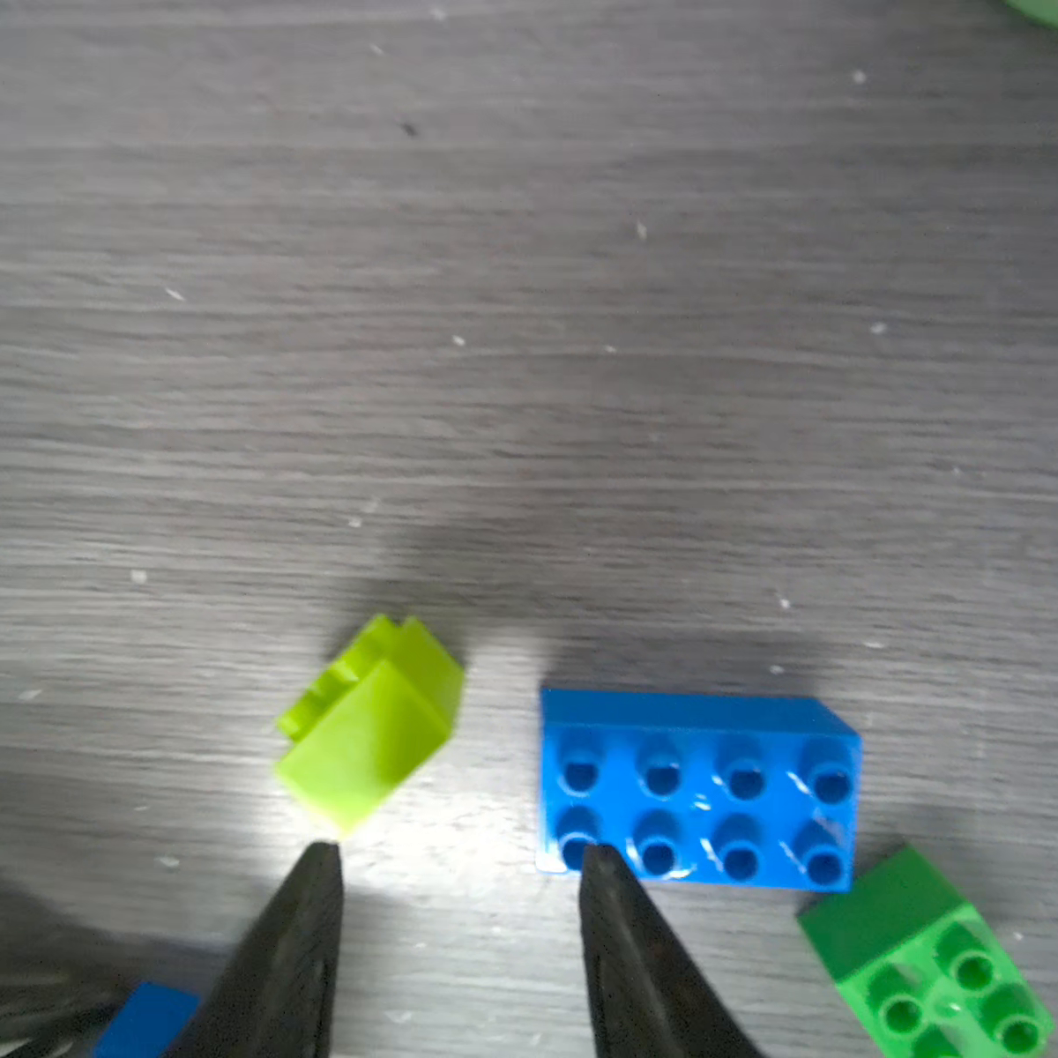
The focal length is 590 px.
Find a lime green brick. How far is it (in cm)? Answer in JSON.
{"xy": [374, 714], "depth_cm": 11.7}
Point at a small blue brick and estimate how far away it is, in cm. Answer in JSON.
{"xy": [709, 784], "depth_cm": 11.9}
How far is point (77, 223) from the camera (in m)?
0.14
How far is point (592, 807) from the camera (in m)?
0.12
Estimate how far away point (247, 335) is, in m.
0.14
